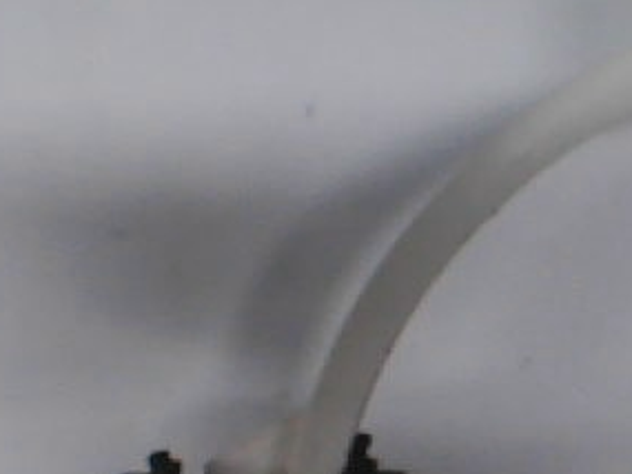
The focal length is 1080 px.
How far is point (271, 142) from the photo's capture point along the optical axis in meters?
0.167

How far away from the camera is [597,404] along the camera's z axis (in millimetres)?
173

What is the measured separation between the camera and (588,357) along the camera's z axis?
173 millimetres

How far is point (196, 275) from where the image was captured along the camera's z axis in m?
0.163

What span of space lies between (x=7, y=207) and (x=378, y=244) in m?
0.056

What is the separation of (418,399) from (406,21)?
2.32 inches

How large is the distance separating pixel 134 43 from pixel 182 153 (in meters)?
0.018

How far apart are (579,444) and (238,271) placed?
6.0 centimetres

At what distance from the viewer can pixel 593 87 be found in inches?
4.82

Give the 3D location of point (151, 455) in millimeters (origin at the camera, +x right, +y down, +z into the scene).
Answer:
(-24, 31, 154)

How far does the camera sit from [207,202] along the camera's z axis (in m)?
0.164

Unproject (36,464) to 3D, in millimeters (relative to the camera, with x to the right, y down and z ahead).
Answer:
(-41, 33, 156)

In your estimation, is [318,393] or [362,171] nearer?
[318,393]

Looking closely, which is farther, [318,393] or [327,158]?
[327,158]

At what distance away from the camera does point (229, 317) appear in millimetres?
163

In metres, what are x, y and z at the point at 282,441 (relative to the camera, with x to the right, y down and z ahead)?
(-0.004, 0.026, 0.134)

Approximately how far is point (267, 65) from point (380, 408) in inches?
2.17

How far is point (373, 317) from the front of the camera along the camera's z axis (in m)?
0.125

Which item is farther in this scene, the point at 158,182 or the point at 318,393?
the point at 158,182

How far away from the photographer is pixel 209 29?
6.56 inches

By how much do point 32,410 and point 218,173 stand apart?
0.045 m
